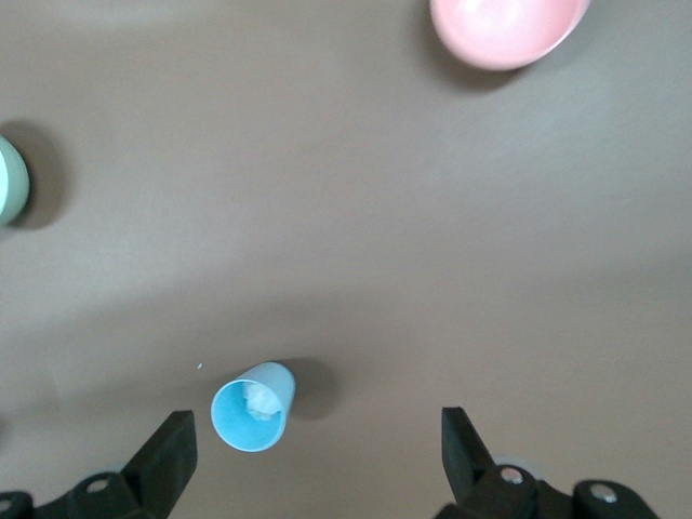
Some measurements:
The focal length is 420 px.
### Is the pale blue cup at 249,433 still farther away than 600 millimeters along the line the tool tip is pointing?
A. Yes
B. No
B

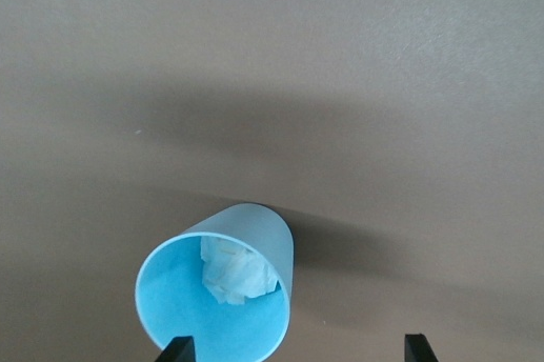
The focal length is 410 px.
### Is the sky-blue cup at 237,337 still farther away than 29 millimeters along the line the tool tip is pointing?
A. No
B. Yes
B

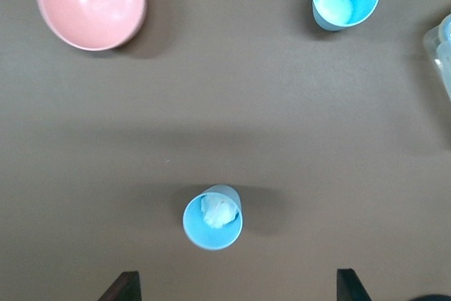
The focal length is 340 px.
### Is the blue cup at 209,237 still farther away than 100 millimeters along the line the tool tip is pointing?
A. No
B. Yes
B

